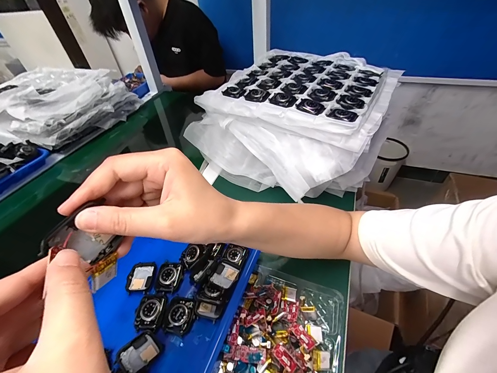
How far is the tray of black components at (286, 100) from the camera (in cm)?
46.9
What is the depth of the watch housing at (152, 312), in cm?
30.4
